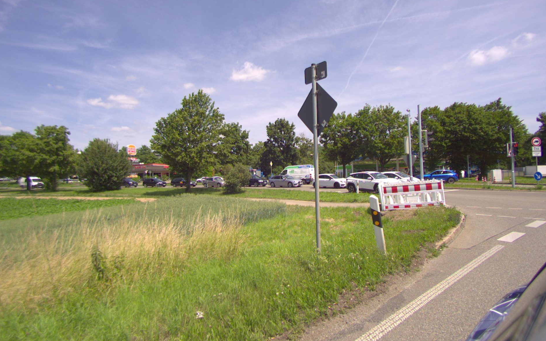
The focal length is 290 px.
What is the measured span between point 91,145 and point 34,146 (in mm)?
8160

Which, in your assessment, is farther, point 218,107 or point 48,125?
point 48,125

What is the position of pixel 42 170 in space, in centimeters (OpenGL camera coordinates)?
(-3216, 1, -3962)

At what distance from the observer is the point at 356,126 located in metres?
45.3

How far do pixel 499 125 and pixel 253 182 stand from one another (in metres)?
40.0

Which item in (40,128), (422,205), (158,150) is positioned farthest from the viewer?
(40,128)

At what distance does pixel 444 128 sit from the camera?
43508 millimetres

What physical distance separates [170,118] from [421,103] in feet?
85.8

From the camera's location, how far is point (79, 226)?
39.4ft

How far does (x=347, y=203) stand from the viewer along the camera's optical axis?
16599 millimetres

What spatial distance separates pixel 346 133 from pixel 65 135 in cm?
4337

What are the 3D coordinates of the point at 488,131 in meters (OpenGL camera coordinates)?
(30.43, 5.24, -41.25)

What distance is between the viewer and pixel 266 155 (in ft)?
172

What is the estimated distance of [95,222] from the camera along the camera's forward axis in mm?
13016

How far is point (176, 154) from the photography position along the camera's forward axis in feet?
95.7

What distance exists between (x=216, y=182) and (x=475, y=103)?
40602mm

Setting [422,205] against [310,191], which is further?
[310,191]

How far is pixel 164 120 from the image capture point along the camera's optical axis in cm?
3052

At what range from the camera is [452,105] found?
45473 millimetres

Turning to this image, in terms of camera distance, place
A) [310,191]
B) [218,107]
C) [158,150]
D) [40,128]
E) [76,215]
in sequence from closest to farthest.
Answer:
[76,215], [310,191], [158,150], [218,107], [40,128]

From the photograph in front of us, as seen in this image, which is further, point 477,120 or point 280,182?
point 477,120

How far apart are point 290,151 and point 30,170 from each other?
1541 inches

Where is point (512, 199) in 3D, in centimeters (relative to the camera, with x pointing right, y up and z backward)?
(1230, -144, -1505)
